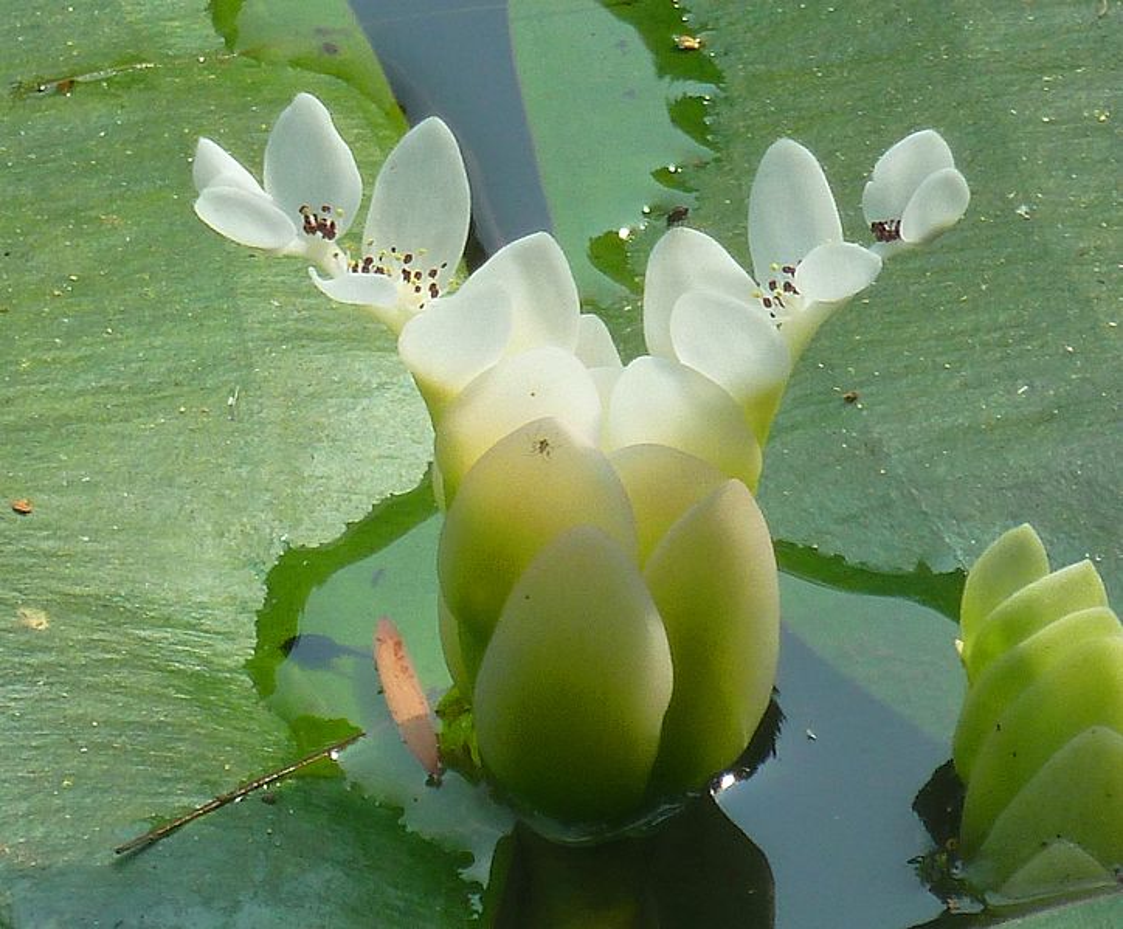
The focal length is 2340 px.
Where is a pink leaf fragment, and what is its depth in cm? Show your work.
Position in the image: (405, 697)
Opposite edges: (379, 621), (435, 777)
Size in the image = sqrt((435 - 379)^2 + (777 - 621)^2) = 166 px
True size ≈ 1.2 cm
Depth = focal length * true size / size in the image = 2340 * 1.2 / 166 = 16.9 cm
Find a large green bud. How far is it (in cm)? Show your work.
Position in the image: (607, 621)
Opposite edges: (560, 422), (644, 804)
Size in the image = sqrt((644 - 560)^2 + (804 - 422)^2) = 391 px
True size ≈ 2.6 cm
Depth = focal length * true size / size in the image = 2340 * 2.6 / 391 = 15.6 cm
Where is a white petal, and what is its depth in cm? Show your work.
Position in the image: (515, 407)
Opposite edges: (435, 447), (588, 372)
Size in the image = sqrt((588 - 435)^2 + (447 - 372)^2) = 170 px
True size ≈ 1.2 cm
Depth = focal length * true size / size in the image = 2340 * 1.2 / 170 = 16.5 cm
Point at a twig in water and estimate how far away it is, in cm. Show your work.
Position in the image: (234, 794)
Opposite edges: (117, 853), (362, 732)
Size in the image = sqrt((362 - 117)^2 + (853 - 732)^2) = 273 px
True size ≈ 1.9 cm
Depth = focal length * true size / size in the image = 2340 * 1.9 / 273 = 16.3 cm
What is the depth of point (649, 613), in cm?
15.6
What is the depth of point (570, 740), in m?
0.160
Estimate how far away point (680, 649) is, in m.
0.160
